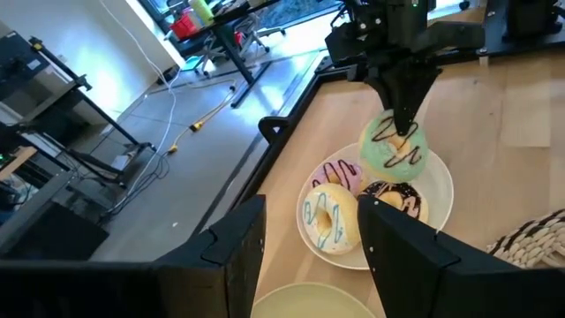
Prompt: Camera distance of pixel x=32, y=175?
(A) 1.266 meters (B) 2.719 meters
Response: (B)

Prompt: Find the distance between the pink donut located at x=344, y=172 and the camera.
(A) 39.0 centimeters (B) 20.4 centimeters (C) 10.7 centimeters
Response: (A)

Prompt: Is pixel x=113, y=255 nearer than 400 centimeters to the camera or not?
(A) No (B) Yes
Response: (B)

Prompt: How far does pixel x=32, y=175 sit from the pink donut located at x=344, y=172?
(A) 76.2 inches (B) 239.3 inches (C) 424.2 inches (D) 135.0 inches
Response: (D)

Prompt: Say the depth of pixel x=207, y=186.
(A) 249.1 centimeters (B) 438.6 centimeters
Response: (A)

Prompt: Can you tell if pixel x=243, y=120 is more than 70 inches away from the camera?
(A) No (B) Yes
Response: (B)

